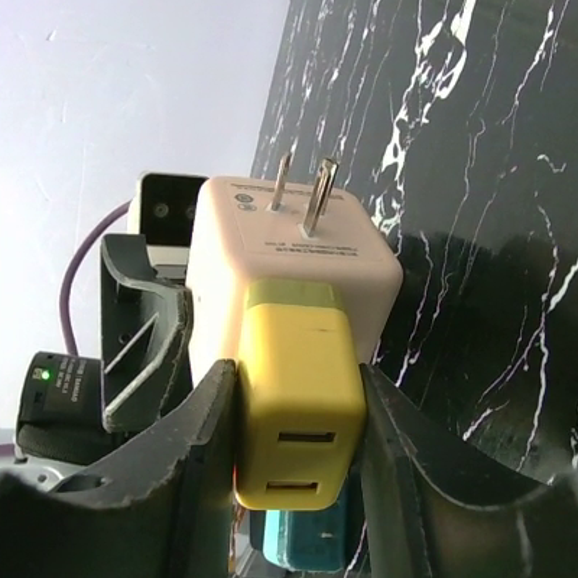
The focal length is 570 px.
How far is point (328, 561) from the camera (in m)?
0.233
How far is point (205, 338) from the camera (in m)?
0.173
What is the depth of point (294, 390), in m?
0.118
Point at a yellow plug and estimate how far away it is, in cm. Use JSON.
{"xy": [304, 402], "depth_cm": 11.7}
